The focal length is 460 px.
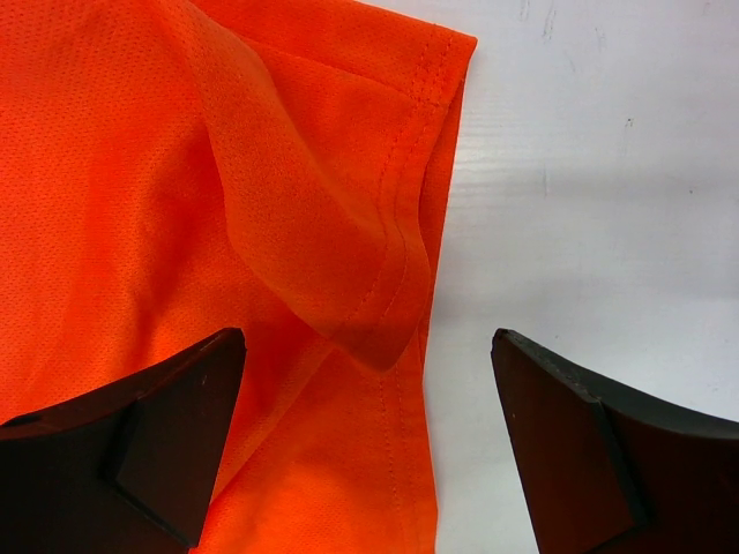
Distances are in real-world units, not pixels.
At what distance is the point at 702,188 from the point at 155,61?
204 millimetres

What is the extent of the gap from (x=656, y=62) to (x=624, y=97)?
0.054 feet

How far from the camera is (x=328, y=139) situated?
0.15 metres

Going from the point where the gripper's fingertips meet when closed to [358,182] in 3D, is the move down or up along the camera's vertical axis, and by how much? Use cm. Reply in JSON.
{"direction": "up", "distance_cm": 5.0}

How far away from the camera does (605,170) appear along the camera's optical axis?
0.17 meters

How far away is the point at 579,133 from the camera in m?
0.17

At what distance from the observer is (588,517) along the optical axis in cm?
8.2

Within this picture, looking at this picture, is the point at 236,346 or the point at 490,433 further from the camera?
the point at 490,433

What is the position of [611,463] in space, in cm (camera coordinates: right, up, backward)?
(4.0, -3.1, -7.4)

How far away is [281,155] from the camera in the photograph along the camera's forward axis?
0.11 metres

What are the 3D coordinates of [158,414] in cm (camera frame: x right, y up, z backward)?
(-4.2, -2.8, -9.2)

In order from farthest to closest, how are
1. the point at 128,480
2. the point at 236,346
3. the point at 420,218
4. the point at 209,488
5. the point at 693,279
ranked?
1. the point at 693,279
2. the point at 420,218
3. the point at 236,346
4. the point at 209,488
5. the point at 128,480

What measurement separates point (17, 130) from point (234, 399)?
0.10 m

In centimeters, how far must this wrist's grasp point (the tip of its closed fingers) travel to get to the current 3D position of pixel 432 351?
4.3

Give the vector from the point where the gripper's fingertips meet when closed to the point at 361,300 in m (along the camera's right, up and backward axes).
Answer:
(-0.001, 0.014, 0.027)

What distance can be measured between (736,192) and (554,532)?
6.60 inches

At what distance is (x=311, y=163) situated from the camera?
116mm

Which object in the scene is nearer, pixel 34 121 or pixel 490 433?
pixel 34 121

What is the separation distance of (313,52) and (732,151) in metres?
0.17

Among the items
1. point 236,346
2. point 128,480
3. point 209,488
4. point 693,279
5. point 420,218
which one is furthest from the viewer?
point 693,279

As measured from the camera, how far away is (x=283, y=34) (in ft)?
0.46

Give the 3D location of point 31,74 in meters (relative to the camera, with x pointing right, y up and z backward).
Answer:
(-0.090, 0.054, -0.122)

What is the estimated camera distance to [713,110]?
0.17m

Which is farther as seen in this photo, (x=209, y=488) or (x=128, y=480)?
(x=209, y=488)

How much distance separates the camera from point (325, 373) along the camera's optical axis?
0.17 m

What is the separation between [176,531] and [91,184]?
10.1cm

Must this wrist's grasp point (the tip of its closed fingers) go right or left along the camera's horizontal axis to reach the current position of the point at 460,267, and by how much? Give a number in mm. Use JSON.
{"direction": "right", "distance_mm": 36}
